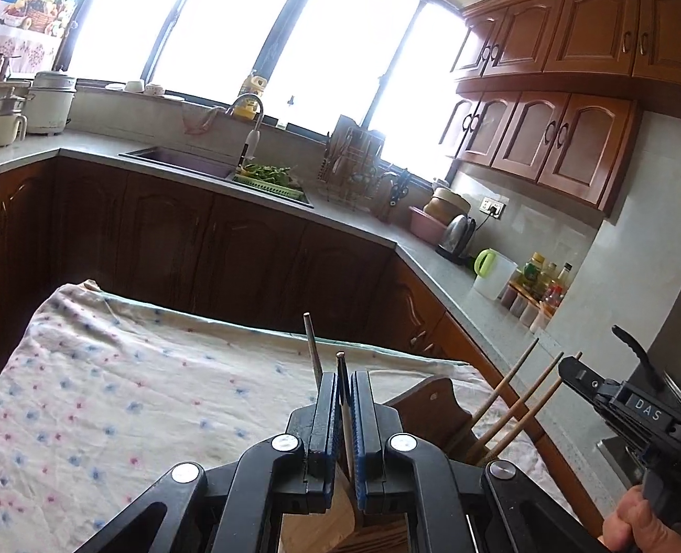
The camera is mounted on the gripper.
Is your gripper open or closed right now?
My gripper's jaws are nearly closed, with only a narrow gap between them.
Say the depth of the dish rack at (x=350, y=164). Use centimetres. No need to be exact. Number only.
147
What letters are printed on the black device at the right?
The letters "DAS" are printed on it in a light colour.
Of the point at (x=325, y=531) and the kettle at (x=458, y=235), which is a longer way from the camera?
kettle
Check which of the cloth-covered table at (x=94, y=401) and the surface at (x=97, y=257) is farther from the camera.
surface at (x=97, y=257)
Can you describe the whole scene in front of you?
I'm in a kitchen with dark reddish-brown wooden cabinets, a long counter with a sink, and bright windows above it. In front of me is a surface covered with a light patterned cloth, with wooden items and several thin sticks near my gripper. On the right, a hand is holding a black device.
